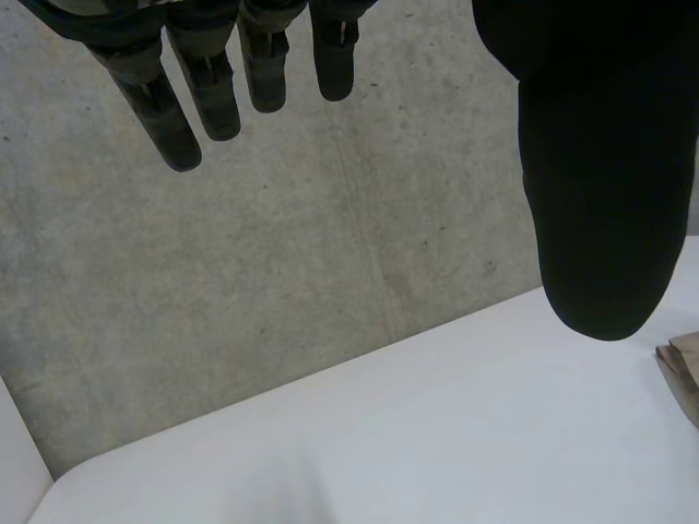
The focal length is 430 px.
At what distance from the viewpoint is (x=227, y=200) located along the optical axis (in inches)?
25.51

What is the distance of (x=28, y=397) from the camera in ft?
2.02

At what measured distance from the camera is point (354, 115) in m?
0.68

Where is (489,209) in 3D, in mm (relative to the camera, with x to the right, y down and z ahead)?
(250, -102, 768)

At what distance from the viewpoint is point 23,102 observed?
1.837ft

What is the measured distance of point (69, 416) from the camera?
0.63 m

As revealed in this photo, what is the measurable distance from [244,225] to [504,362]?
42.7cm

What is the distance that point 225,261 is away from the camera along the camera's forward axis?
2.166 feet

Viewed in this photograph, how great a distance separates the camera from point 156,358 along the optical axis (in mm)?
655

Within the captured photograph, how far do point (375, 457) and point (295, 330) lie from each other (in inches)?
11.16

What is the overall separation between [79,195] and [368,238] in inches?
16.94

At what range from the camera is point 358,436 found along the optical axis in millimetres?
518

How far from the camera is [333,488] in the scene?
0.44 metres

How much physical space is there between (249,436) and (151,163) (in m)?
0.41

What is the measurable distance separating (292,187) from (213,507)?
17.42 inches

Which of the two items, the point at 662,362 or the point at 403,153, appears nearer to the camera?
the point at 662,362

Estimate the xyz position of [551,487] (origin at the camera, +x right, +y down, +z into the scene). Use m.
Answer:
(0.173, 0.192, 0.367)

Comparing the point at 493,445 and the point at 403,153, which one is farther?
the point at 403,153

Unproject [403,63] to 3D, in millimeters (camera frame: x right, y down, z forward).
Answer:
(86, -326, 689)

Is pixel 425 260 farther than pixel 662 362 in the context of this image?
Yes

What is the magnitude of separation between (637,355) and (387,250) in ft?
1.25
